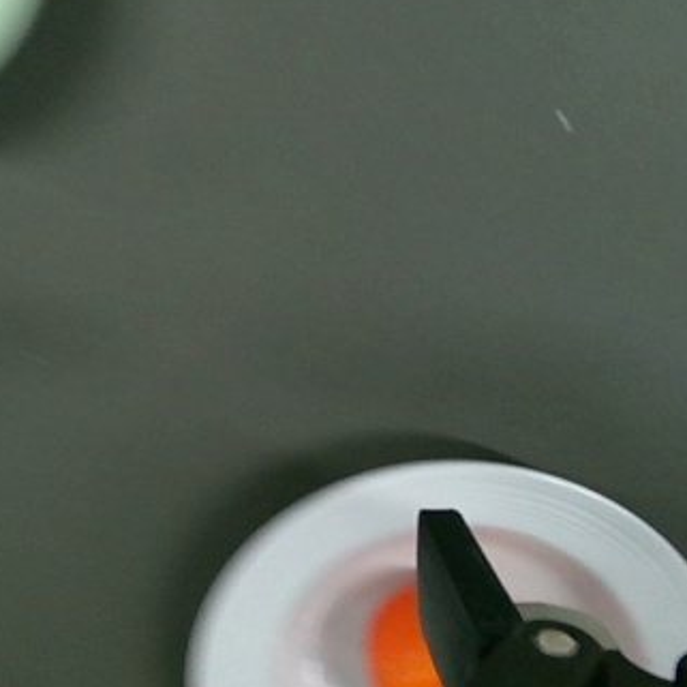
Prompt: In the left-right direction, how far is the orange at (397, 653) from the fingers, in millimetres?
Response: Right: 75 millimetres.

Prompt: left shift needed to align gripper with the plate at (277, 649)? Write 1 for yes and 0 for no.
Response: 0

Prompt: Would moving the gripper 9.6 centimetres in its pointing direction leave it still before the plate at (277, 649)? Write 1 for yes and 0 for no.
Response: 1

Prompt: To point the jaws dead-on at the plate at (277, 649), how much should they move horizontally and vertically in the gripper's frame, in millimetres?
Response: Right: 30 millimetres and down: 126 millimetres.

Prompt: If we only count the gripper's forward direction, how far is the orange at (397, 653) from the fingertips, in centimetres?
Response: 15.0 centimetres.

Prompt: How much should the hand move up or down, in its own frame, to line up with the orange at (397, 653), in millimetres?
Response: Down: 108 millimetres.

